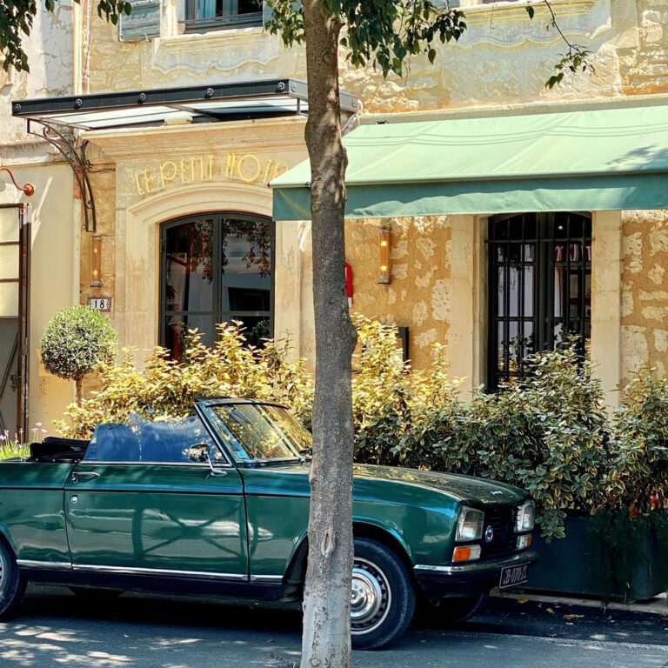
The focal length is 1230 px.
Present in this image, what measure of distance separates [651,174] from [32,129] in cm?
811

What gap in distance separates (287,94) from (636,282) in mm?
3750

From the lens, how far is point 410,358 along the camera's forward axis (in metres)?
12.7

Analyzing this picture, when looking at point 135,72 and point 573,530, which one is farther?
point 135,72

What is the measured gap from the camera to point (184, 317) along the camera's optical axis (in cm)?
1416

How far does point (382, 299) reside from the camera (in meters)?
12.9

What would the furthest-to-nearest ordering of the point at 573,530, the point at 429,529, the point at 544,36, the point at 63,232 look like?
the point at 63,232
the point at 544,36
the point at 573,530
the point at 429,529

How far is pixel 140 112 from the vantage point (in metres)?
12.9

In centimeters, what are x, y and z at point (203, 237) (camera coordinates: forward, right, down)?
(1403, -148, -110)

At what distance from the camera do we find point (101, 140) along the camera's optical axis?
46.1ft

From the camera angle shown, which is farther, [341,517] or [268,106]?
[268,106]

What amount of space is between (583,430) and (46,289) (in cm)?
827

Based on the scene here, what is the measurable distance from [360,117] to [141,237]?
9.82 feet

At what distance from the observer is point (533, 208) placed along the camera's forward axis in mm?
10164

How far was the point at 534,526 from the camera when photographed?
8.05 m

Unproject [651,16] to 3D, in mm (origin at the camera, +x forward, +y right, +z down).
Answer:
(11750, 3030, -3030)

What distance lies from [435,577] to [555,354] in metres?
2.60

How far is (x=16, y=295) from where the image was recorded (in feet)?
49.1

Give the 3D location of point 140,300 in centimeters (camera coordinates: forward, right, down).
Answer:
(1412, -222, -38)

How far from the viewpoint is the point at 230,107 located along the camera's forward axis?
498 inches

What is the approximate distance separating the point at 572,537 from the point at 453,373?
4339 mm

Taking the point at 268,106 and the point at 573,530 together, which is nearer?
the point at 573,530

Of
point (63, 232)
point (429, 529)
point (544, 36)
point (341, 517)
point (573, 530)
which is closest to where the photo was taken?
point (341, 517)
